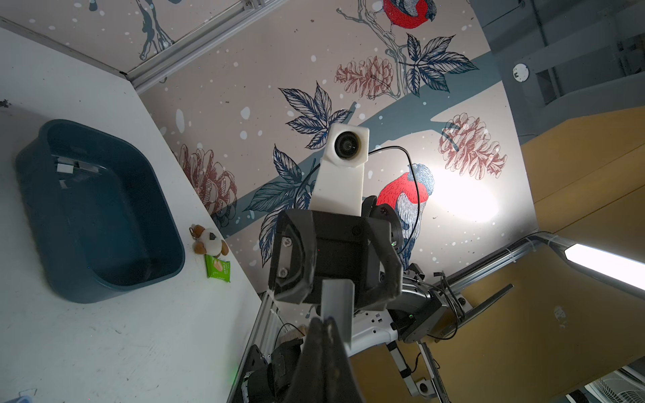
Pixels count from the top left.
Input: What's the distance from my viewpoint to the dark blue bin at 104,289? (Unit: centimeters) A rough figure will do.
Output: 27 cm
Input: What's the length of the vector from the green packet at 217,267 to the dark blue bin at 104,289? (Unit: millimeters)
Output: 301 mm
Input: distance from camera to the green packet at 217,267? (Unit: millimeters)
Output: 564 mm
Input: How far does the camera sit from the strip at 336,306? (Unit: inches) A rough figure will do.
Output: 4 in
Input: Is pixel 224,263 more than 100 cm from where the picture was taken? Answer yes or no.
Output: No
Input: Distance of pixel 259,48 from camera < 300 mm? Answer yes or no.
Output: No
